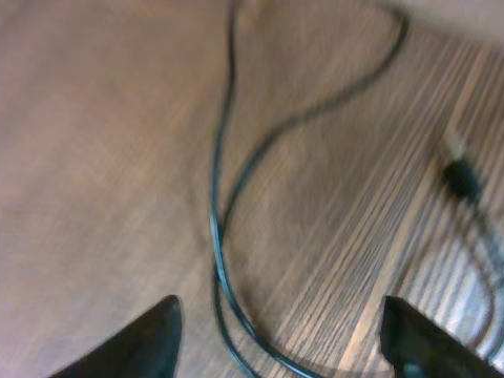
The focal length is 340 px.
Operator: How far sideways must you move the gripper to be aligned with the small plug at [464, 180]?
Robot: Around 0.082 metres right.
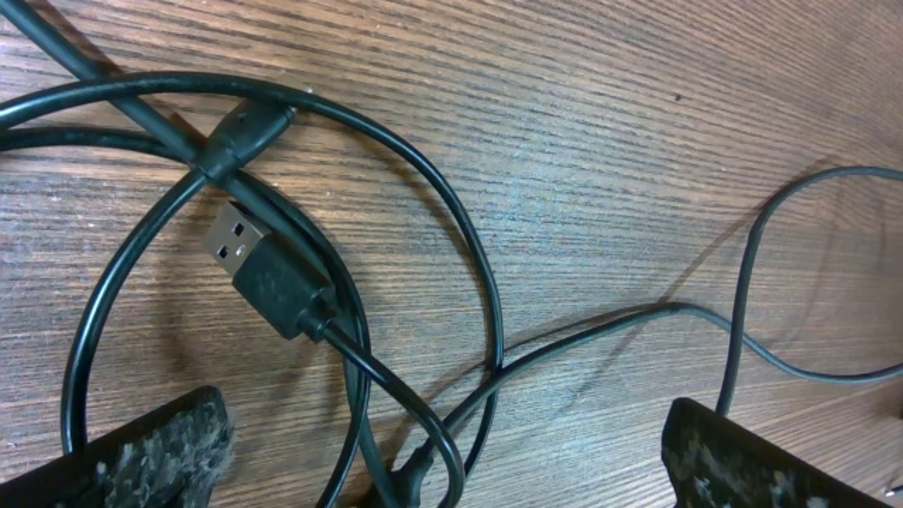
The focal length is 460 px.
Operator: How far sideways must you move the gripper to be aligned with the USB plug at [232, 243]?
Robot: Around 0.047 metres left.
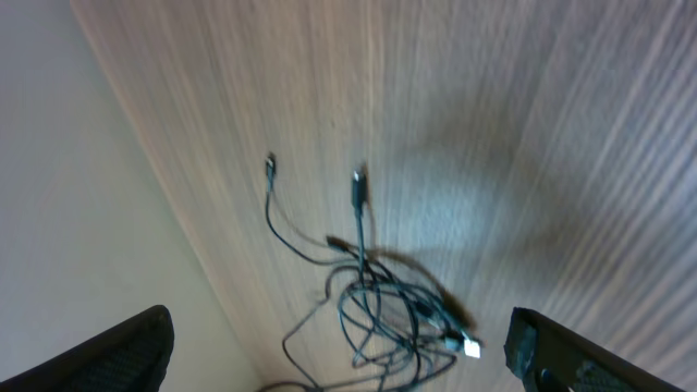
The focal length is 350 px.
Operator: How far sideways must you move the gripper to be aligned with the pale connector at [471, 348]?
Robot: Around 0.112 metres right.
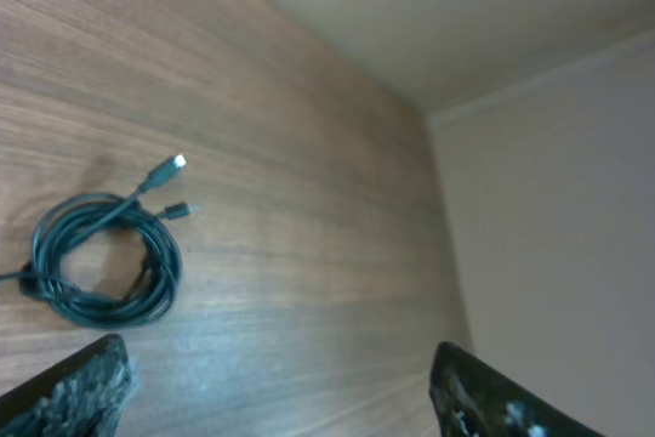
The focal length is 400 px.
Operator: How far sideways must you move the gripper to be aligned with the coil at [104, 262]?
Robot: Around 0.126 metres left.
